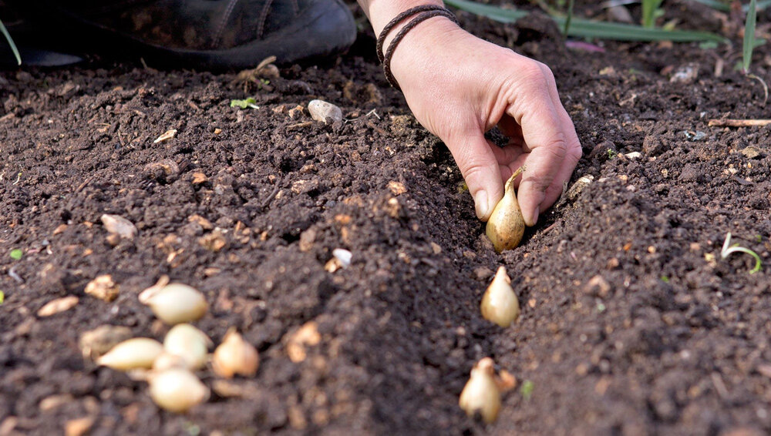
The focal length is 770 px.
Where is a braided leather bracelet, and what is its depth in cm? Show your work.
Location: (403, 31)
Opposite edges: (380, 61), (433, 5)
Apparent size = sqrt((433 - 380)^2 + (61 - 5)^2) = 77 px
Actual size ≈ 5.8 cm
Distance = focal length * actual size / apparent size = 770 * 5.8 / 77 = 58.0 cm
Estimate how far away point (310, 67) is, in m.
0.736
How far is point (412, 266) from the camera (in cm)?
45.5
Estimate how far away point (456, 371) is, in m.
0.424
